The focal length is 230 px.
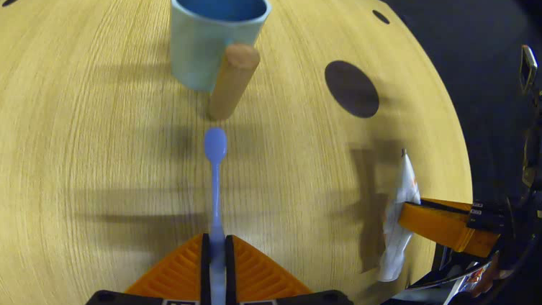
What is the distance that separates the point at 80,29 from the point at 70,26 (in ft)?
0.07

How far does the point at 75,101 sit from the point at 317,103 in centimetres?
25.6

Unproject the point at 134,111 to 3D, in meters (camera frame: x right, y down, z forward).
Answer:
(-0.121, -0.042, 0.177)

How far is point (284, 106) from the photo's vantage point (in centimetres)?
23.7

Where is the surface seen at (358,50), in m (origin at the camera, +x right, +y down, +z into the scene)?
(0.153, -0.181, 0.325)

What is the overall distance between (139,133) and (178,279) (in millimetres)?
144

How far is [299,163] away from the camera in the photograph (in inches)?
8.83

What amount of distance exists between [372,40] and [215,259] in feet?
1.48

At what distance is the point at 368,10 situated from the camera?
41.9 centimetres

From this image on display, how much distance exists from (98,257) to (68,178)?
8.3 centimetres

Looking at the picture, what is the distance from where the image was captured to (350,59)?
1.010 ft

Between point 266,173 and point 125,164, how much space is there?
0.410 ft

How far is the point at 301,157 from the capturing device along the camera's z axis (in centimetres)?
22.7

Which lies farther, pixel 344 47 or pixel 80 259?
pixel 344 47

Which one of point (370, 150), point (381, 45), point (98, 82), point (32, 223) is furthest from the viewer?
point (381, 45)

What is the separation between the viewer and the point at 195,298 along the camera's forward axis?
7.4cm

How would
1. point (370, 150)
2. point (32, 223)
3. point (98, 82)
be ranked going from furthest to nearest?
point (370, 150) > point (98, 82) > point (32, 223)

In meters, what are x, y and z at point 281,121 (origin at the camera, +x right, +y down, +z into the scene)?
(0.011, -0.034, 0.229)

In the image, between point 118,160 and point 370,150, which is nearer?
point 118,160

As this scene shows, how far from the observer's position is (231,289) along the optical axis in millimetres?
85

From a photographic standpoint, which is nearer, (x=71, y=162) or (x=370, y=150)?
(x=71, y=162)

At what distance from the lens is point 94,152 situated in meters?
0.15

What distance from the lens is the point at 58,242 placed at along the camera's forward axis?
0.12 metres
